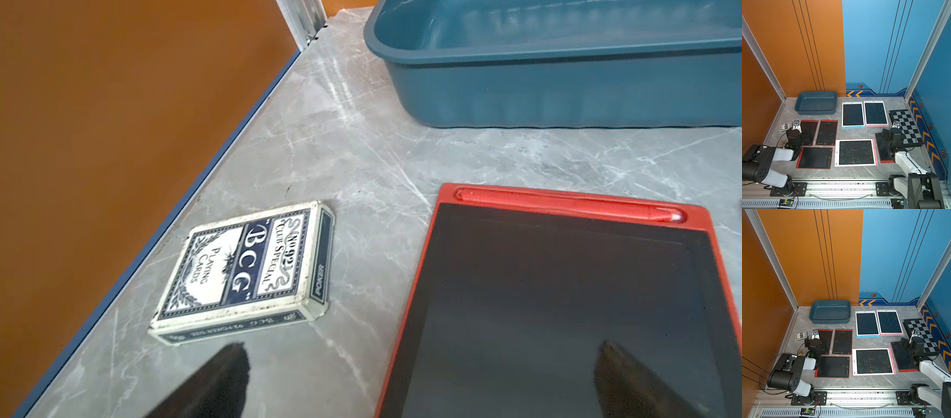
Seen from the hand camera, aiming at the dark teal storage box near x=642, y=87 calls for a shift up.
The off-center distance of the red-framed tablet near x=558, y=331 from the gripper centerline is 6.2 centimetres to the right.
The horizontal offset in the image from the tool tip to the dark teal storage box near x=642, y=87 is 12.2 centimetres to the right.
